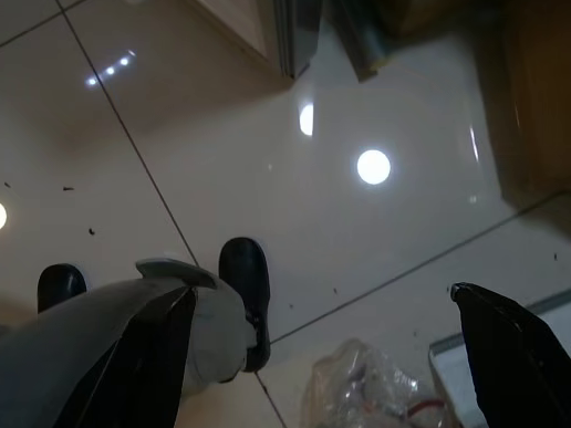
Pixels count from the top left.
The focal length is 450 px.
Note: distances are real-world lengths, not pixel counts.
distance the point at [312, 344] and the point at [311, 55]
Tell me briefly.
=> Close to 15.2 inches.
what depth is the point at [219, 181] at
Answer in a sentence.
=> It's 25.2 inches away.
Tell me the distance from the viewpoint to the point at [194, 154]. Tell me briefly.
=> Maybe 25.3 inches.
Determine whether the point at [312, 344] is located at a distance greater than 10 inches from the camera.
=> yes
